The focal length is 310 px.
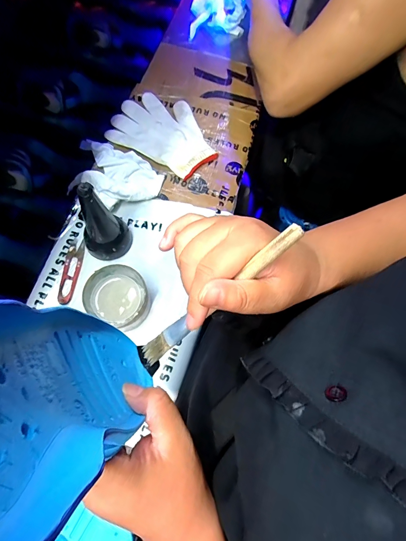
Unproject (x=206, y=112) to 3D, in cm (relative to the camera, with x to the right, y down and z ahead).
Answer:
(0.6, -29.9, 59.8)

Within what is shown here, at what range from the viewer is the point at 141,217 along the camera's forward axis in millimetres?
513

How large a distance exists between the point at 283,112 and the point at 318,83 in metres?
0.063

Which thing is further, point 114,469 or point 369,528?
point 114,469

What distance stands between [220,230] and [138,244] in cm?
29.8

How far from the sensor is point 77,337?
209 mm

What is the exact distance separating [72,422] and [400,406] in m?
0.170

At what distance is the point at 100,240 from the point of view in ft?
1.458

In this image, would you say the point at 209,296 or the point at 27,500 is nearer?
the point at 27,500

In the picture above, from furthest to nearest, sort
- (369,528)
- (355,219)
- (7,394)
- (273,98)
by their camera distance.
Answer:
(273,98)
(355,219)
(369,528)
(7,394)

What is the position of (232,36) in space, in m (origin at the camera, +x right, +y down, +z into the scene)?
(0.067, -0.522, 0.700)

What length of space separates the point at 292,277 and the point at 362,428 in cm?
9.9

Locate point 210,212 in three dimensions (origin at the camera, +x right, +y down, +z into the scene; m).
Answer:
(0.013, -0.097, 0.526)

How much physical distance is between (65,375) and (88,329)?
0.176 feet

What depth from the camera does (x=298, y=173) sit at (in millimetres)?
673

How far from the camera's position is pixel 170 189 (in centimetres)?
53.9

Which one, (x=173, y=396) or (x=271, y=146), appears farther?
(x=271, y=146)

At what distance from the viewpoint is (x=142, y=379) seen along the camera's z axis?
0.845 ft

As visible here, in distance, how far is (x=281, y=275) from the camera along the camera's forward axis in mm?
219

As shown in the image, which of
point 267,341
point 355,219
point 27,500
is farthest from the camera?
point 355,219

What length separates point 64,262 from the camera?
1.554ft

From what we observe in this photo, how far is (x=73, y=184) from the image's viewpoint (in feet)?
1.736

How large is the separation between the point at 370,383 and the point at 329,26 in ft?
1.486
